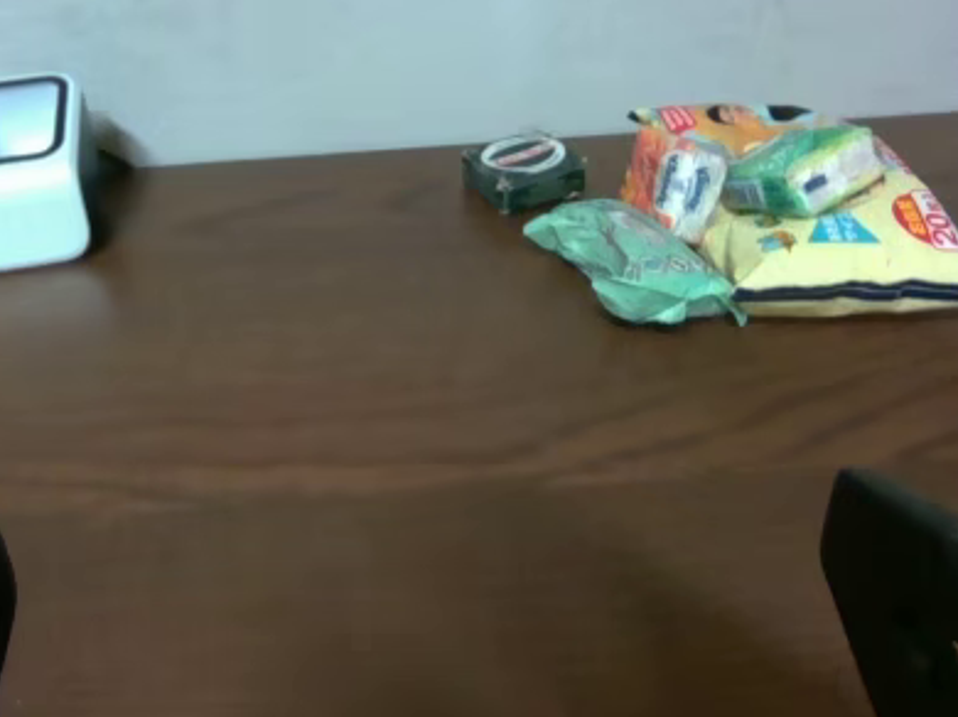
Let me know if the green packet @ (634,261) or the small round tin @ (521,168) is nearer to the fingertips. Return JSON.

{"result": "green packet"}

